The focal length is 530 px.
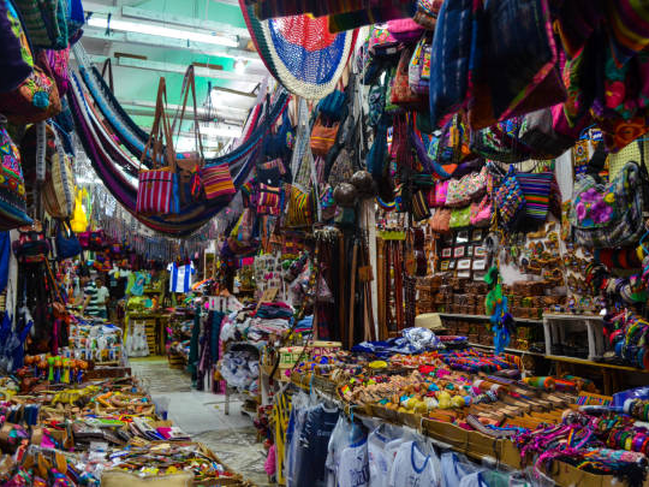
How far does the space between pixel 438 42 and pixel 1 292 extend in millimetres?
3891

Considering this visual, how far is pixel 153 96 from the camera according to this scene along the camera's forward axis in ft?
31.9

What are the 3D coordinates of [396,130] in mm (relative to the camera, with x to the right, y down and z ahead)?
(493, -778, 3642)

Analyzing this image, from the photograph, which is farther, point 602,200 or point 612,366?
point 612,366

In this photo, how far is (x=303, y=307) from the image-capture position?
4.39 m

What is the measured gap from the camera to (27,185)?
3.10m

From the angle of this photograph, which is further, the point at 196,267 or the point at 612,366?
the point at 196,267

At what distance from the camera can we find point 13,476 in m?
1.66

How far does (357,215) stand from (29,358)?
290 cm

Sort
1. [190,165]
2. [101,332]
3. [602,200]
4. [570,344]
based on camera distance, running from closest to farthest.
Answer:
[602,200] < [190,165] < [570,344] < [101,332]

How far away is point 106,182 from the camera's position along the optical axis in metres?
4.31

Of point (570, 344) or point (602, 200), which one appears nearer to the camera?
point (602, 200)

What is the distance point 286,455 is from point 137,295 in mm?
12640

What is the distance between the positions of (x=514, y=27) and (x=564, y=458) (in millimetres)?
1453

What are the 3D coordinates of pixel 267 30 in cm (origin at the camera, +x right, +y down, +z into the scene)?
(-24, -91, 227)

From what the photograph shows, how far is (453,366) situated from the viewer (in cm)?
336

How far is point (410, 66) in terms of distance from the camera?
251 cm

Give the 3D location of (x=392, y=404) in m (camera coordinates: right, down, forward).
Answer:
(0.34, 0.81, 2.67)

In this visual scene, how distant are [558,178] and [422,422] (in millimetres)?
4059

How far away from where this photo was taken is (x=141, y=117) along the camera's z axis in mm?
11011

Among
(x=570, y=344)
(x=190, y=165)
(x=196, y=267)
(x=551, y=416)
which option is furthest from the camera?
(x=196, y=267)

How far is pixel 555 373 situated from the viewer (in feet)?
17.5

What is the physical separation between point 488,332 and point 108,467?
4941 mm
